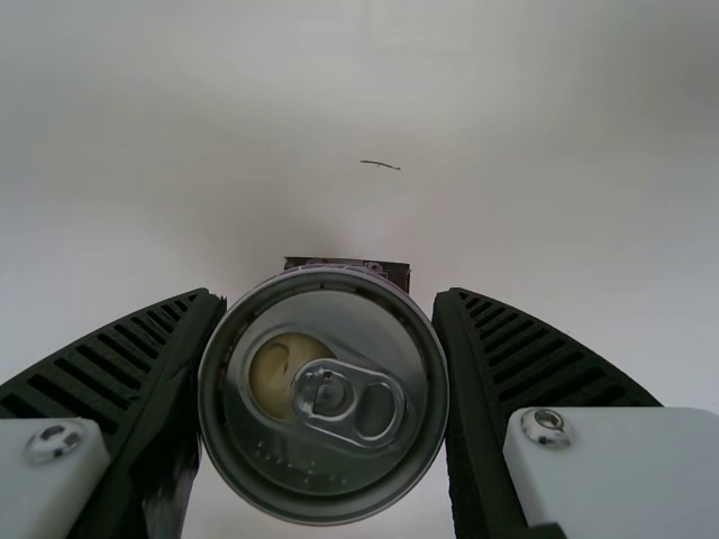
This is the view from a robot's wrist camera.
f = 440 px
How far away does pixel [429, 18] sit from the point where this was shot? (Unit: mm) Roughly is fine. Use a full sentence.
The scene depth at pixel [429, 18] is 258 mm.

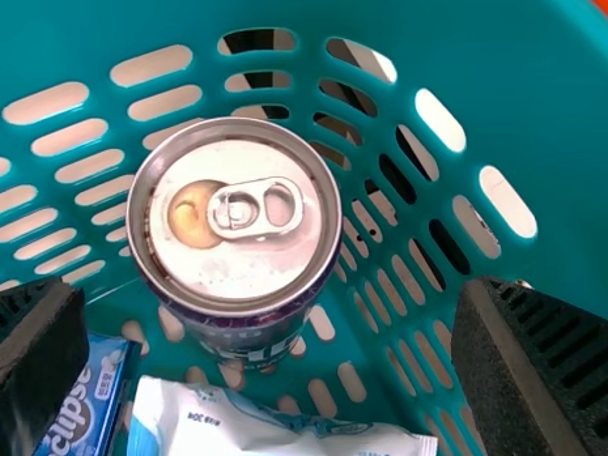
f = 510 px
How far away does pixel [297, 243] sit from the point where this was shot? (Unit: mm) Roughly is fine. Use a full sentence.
The scene depth at pixel [297, 243] is 133 mm.

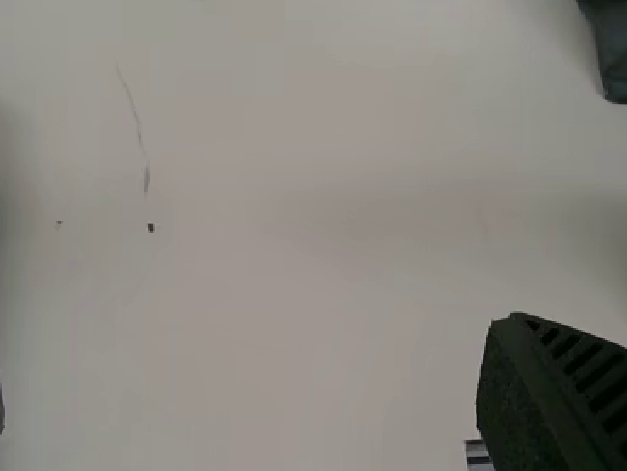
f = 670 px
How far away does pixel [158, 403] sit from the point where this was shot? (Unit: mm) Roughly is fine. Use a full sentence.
The scene depth at pixel [158, 403] is 384 mm.

